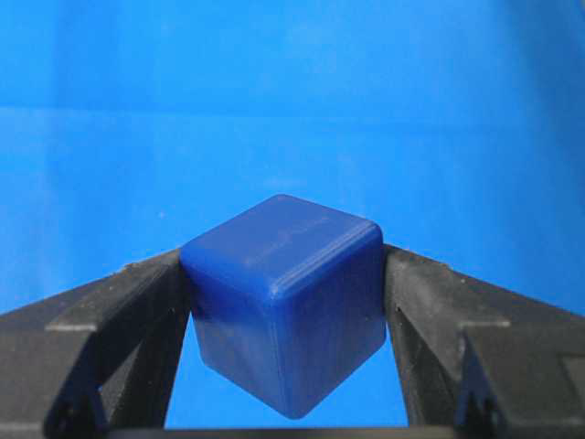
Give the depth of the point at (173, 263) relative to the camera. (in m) Roughly 0.133 m.
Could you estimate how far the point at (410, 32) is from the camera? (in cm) Roughly 54.7 cm.
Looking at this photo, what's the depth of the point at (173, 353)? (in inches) Roughly 5.2 in.
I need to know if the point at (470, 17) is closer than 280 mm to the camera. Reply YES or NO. NO.
